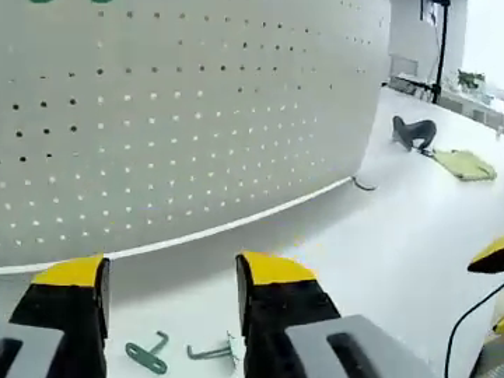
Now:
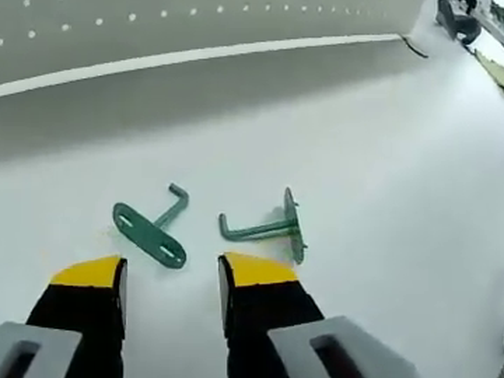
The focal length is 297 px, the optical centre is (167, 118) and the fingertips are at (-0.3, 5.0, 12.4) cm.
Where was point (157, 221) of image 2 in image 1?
[151, 351]
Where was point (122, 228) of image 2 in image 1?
[131, 355]
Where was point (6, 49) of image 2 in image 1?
[41, 229]
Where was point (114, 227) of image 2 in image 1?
[126, 355]
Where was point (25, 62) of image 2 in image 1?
[55, 243]
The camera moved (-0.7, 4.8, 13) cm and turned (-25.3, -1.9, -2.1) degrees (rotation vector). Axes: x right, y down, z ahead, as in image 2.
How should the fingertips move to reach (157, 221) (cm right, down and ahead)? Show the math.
In image 1: (151, 351)
Lens distortion: too large to triangulate
Estimated depth: about 15.2 cm
Right of the camera: about -0.5 cm
Down from the camera: about 5.5 cm
From the fingertips = (right, down, depth) - fingertips = (-0.5, 5.5, 15.2) - (-0.3, 5.0, 12.4) = (-0.2, 0.5, 2.8) cm
Between the fingers? no
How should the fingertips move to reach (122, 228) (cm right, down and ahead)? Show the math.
In image 1: (131, 355)
Lens distortion: too large to triangulate
Estimated depth: about 14.3 cm
Right of the camera: about -2.3 cm
Down from the camera: about 5.6 cm
From the fingertips = (right, down, depth) - fingertips = (-2.3, 5.6, 14.3) - (-0.3, 5.0, 12.4) = (-2.0, 0.6, 1.9) cm
Between the fingers? no
